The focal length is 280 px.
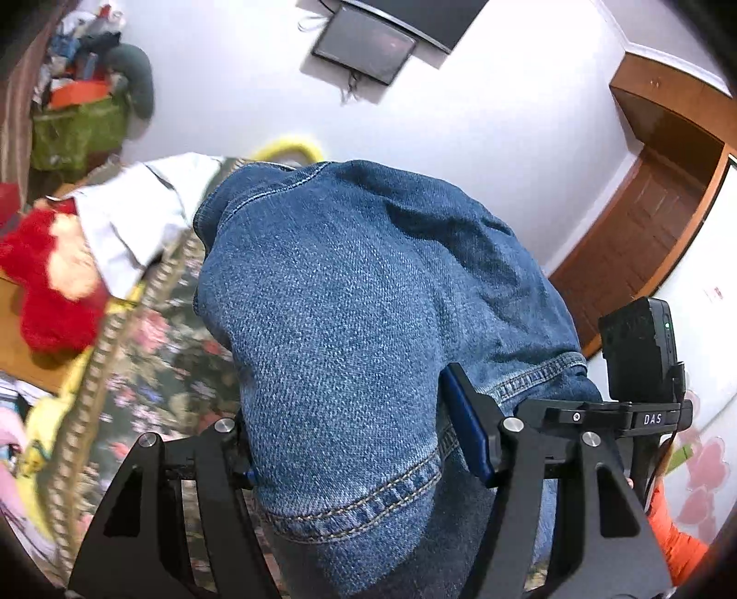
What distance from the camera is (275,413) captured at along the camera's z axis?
0.074 meters

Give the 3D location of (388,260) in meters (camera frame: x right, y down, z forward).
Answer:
(0.009, -0.016, 0.123)

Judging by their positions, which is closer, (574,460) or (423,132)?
(574,460)

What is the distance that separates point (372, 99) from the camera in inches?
44.54

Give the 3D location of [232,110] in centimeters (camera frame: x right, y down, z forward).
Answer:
(-65.6, -90.4, 103.5)

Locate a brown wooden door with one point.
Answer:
[645, 221]

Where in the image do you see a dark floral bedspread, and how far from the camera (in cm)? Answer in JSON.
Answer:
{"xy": [152, 349], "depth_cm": 28.4}

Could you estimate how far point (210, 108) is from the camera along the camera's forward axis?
3.251 feet

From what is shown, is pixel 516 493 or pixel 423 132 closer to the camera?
pixel 516 493

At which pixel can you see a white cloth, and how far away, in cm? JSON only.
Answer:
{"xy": [134, 212], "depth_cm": 37.4}

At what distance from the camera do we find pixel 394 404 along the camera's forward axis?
8.5cm

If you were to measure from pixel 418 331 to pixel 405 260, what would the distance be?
3.8 centimetres

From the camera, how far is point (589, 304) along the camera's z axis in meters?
1.689

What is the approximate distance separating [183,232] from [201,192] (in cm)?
12.1

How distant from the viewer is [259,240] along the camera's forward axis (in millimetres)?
112

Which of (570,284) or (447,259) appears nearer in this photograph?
(447,259)

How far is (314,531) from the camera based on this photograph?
0.190 ft

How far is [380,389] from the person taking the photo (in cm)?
8.6

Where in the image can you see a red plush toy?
(41, 286)

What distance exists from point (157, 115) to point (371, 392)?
5.443 feet

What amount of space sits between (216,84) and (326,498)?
1.538 meters

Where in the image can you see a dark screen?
(368, 41)
